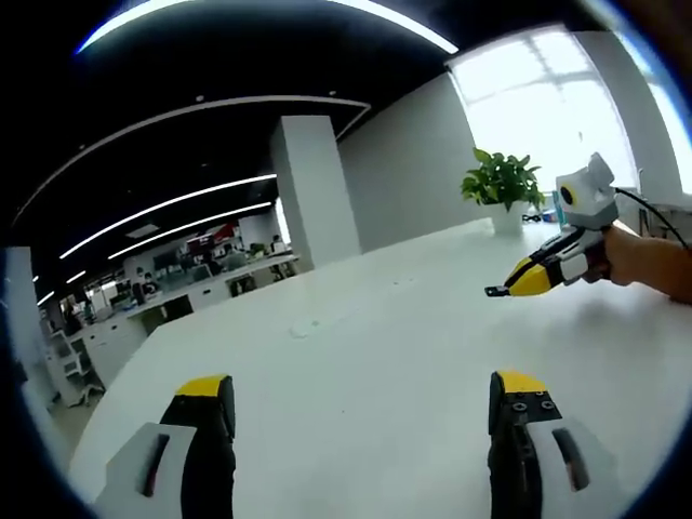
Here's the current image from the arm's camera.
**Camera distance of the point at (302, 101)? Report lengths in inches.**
87.4

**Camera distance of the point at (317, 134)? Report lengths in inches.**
99.6

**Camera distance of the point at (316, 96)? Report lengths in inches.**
85.6

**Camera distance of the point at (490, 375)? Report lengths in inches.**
6.4

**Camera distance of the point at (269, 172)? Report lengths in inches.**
168.8

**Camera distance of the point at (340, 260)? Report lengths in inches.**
112.7

